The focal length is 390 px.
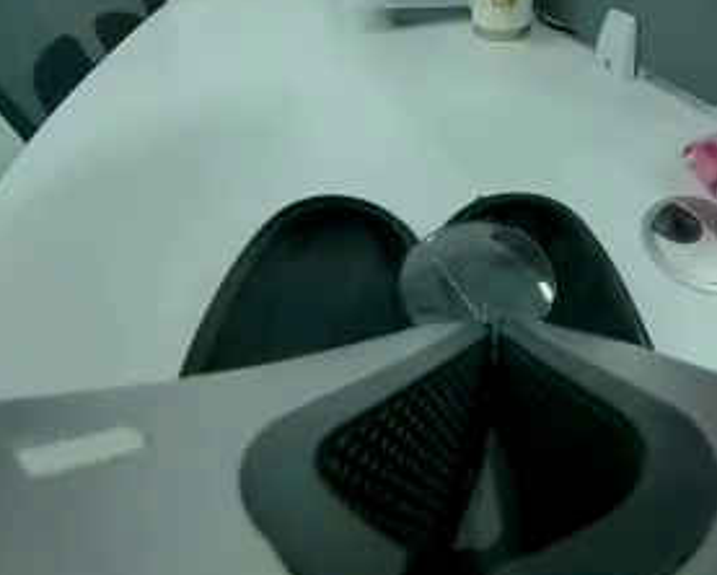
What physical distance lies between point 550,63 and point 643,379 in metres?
0.327

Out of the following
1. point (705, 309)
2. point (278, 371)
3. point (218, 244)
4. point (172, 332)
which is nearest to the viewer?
point (278, 371)

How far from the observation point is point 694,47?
16.5 centimetres

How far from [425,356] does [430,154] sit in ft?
0.579

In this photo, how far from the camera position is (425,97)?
11.25 inches

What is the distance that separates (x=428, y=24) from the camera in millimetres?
389

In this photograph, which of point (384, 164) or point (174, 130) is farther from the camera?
point (174, 130)

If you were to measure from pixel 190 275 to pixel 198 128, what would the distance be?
0.534 ft

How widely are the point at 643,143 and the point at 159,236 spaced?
1.038 feet

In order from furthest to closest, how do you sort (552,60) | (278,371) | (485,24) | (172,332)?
(485,24), (552,60), (172,332), (278,371)

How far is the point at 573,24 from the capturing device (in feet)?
0.937

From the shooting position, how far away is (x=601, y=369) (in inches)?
3.12

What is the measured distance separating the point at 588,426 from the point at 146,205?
0.923ft

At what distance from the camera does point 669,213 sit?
0.164 metres

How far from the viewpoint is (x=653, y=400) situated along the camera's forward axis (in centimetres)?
6.4

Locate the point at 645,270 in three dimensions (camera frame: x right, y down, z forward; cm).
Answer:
(13.1, 0.2, 15.5)

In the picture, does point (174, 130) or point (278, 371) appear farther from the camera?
point (174, 130)

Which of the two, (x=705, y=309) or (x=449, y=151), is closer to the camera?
(x=705, y=309)

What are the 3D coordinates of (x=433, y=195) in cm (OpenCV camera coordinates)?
(4.1, -5.1, 21.8)

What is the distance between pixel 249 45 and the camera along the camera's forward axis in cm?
43.4

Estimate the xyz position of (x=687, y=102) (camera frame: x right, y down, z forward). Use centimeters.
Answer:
(25.6, -13.0, 21.0)

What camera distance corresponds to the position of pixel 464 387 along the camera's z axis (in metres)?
0.106

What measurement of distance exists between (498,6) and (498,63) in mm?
66
